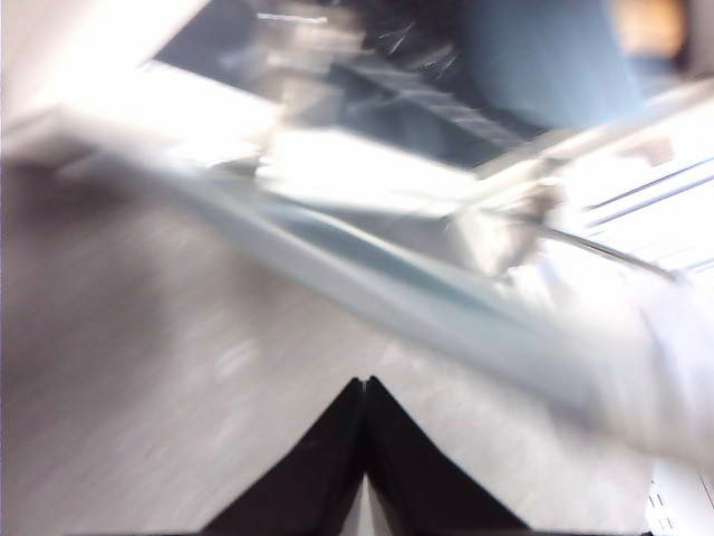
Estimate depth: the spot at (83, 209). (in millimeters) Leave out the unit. 173
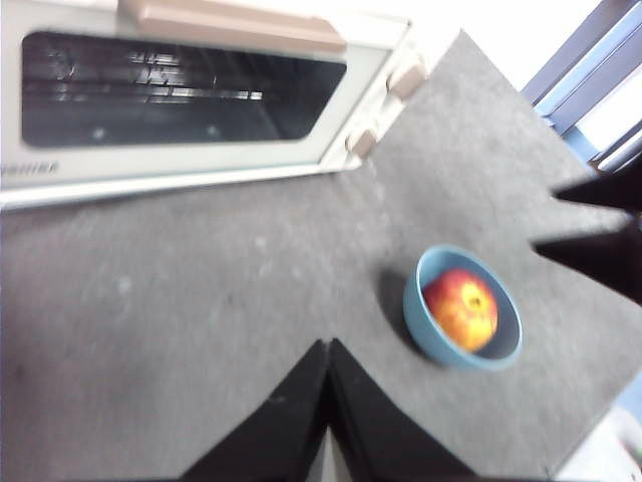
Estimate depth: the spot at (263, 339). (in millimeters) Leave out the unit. 367
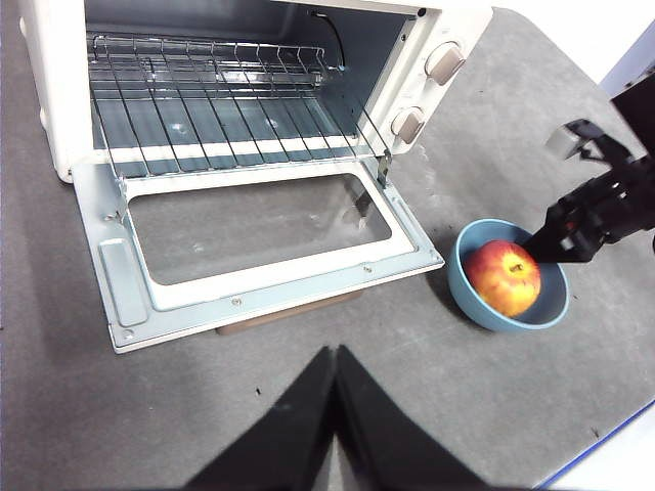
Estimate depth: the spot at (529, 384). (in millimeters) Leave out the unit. 452
